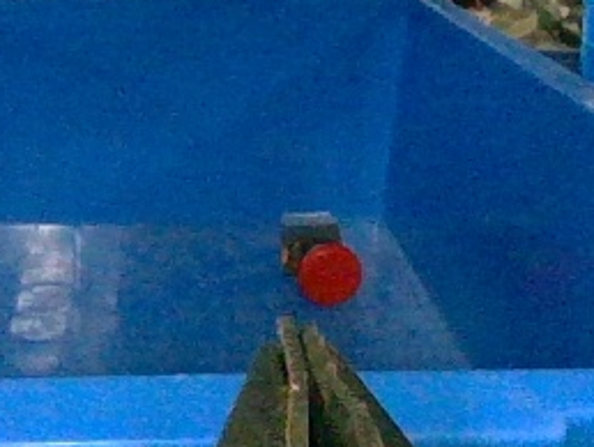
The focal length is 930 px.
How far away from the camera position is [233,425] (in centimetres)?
8.7

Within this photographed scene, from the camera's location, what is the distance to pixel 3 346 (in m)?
0.515

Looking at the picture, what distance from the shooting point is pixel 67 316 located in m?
0.549

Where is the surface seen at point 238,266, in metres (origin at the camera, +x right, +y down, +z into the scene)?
(-0.040, 0.027, 0.617)

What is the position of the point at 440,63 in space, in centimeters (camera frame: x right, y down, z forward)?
(8.6, -9.8, 57.1)

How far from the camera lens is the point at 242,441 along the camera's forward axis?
83mm

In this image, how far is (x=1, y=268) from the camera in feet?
1.955

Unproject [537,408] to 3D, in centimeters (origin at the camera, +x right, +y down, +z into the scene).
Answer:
(4.6, 3.6, 18.9)

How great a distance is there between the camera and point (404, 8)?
2.071ft

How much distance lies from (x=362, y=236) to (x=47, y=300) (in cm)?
22.2

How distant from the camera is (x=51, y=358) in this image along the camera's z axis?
20.08 inches

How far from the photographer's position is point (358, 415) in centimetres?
8.7

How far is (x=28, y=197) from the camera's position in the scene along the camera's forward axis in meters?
0.647
